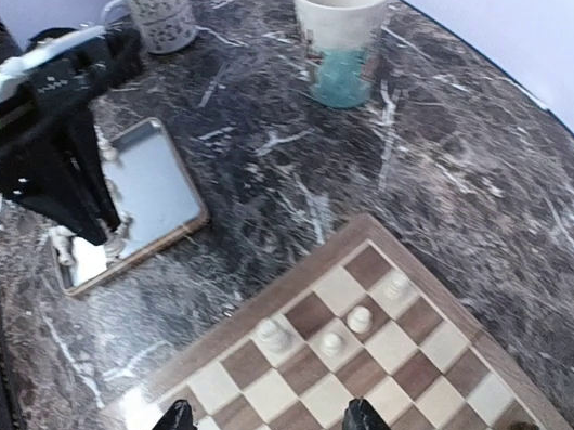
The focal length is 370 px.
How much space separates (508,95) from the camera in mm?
413

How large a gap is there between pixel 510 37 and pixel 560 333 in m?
0.391

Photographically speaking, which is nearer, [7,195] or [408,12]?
[7,195]

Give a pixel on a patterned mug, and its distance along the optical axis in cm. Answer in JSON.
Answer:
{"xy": [154, 7], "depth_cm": 43.1}

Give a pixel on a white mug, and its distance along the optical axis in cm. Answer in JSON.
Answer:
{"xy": [338, 23], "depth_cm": 30.6}

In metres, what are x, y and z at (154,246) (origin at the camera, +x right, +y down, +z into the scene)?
(-0.125, 0.029, 0.334)

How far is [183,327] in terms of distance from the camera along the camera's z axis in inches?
11.99

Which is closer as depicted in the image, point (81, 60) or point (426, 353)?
point (81, 60)

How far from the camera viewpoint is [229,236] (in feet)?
1.135

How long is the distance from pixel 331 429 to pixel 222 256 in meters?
0.180

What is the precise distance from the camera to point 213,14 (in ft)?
1.834

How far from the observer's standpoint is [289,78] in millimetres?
450

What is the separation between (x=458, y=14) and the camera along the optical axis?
1.573 ft

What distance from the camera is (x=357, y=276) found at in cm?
29.0

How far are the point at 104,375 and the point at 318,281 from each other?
0.210 m

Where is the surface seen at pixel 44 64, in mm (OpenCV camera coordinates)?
(-101, -65, 125)

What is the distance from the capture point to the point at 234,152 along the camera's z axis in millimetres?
397

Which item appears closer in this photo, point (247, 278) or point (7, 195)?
point (7, 195)

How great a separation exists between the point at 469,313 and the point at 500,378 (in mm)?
59
